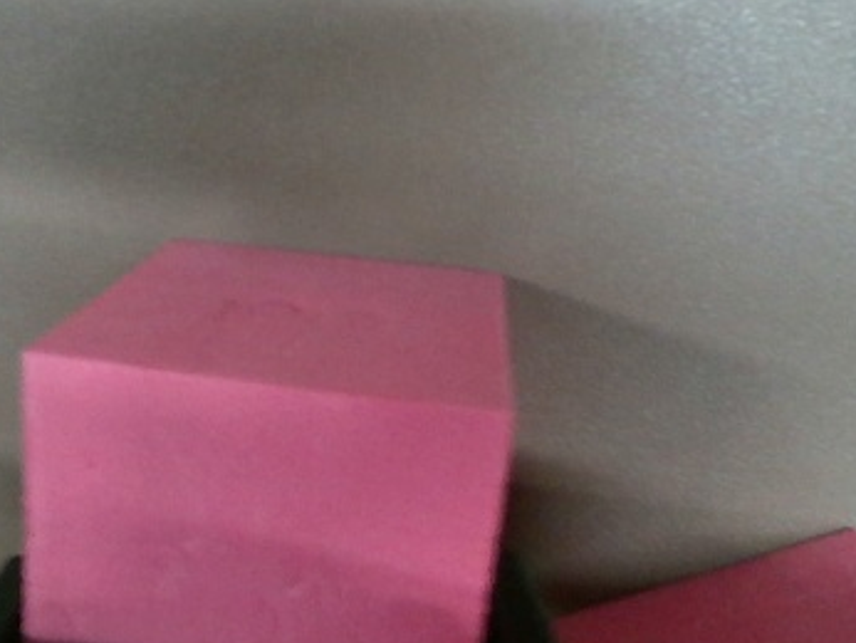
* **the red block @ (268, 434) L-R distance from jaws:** Right 0.4 centimeters
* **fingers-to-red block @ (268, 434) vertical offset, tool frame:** Up 4.5 centimeters
